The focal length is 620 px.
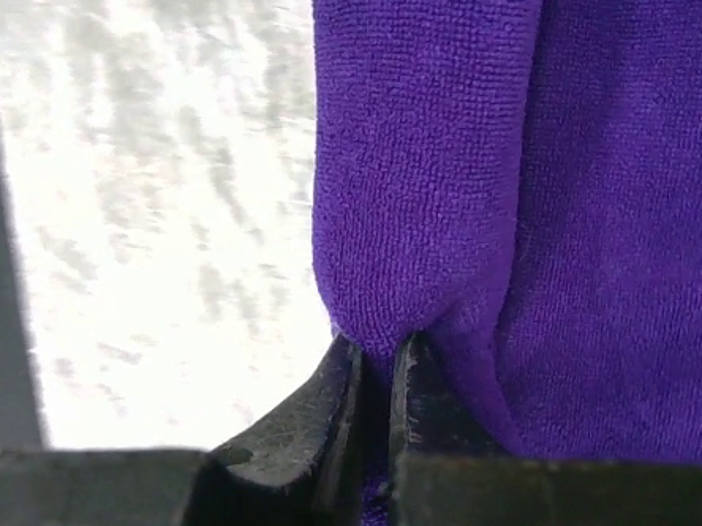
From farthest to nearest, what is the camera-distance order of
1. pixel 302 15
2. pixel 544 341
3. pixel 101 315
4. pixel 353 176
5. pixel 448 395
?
1. pixel 101 315
2. pixel 302 15
3. pixel 544 341
4. pixel 353 176
5. pixel 448 395

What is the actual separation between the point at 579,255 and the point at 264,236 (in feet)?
0.307

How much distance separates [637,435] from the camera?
143 mm

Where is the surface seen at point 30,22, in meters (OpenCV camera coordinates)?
(-0.106, -0.080, 0.215)

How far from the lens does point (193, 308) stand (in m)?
0.209

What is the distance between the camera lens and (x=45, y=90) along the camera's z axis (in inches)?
8.62

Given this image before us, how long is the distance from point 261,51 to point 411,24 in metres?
0.076

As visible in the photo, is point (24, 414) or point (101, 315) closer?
point (101, 315)

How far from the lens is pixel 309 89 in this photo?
0.172 metres

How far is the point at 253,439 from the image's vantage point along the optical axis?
0.273 ft

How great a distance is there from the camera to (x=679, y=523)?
0.097 feet

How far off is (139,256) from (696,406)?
17.3 cm

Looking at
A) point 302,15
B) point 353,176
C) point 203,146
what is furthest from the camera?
point 203,146

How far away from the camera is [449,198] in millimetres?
119

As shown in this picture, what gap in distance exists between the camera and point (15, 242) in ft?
0.796

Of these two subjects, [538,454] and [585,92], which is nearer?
[585,92]

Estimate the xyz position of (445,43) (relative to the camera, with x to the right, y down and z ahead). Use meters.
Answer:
(0.017, -0.040, 0.112)

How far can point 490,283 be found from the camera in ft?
0.429

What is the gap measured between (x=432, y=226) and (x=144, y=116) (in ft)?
0.395

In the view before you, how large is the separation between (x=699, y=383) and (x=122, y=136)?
0.599 feet

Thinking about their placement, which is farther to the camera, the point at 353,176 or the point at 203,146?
the point at 203,146

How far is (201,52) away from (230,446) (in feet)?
0.452

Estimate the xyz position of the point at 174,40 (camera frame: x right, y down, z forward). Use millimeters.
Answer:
(-52, -66, 189)
